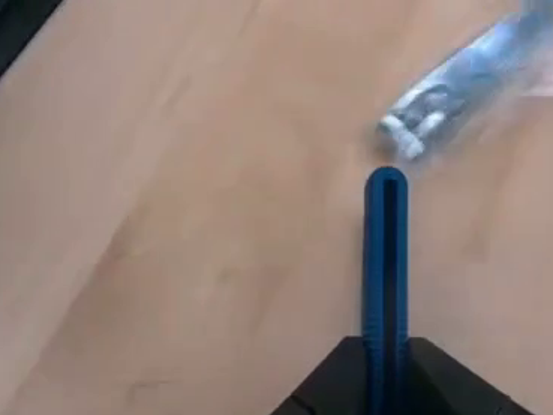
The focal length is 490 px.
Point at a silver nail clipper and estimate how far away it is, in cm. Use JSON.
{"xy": [451, 92], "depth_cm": 14.0}
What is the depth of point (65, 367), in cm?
11.8
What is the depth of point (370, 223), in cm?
11.5
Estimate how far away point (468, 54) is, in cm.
14.7
